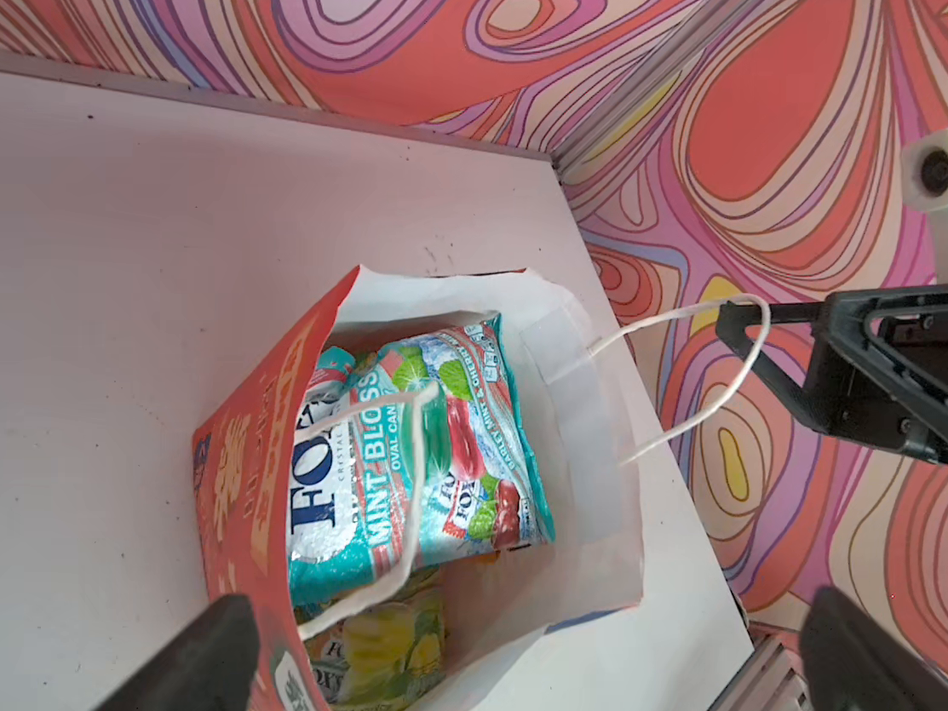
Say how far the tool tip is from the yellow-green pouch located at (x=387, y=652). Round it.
~0.28m.
